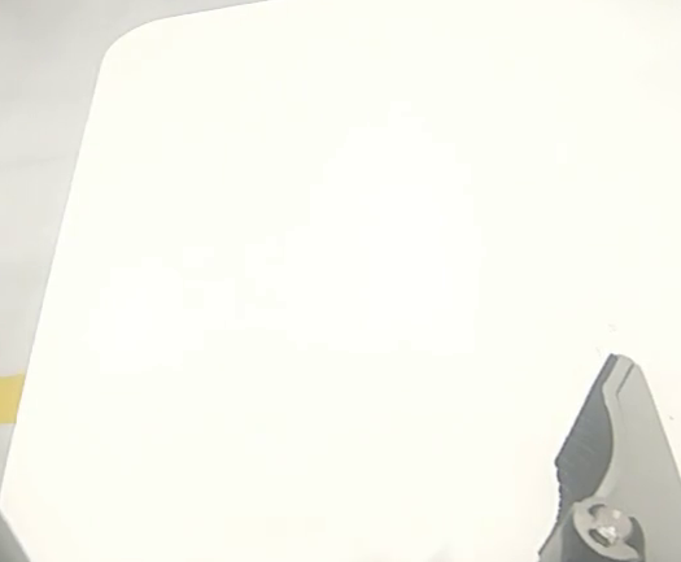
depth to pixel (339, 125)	0.42 metres
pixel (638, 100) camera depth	0.41 metres
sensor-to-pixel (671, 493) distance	0.09 metres
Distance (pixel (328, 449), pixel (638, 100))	0.30 metres
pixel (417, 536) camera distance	0.25 metres
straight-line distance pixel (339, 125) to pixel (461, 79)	0.09 metres
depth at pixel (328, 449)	0.28 metres
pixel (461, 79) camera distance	0.44 metres
